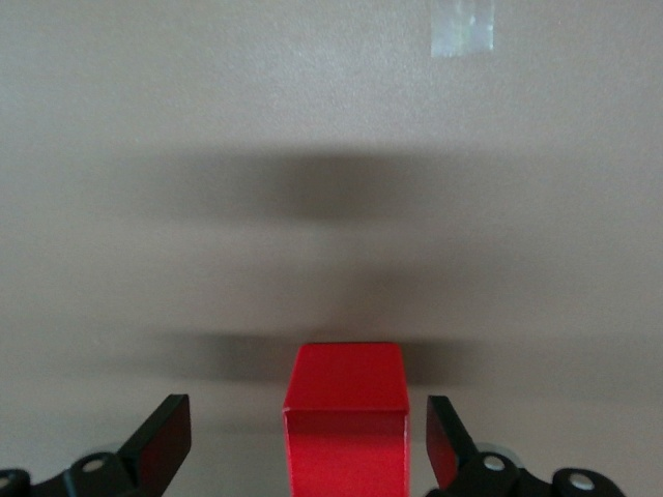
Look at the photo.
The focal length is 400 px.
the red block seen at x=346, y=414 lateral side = right
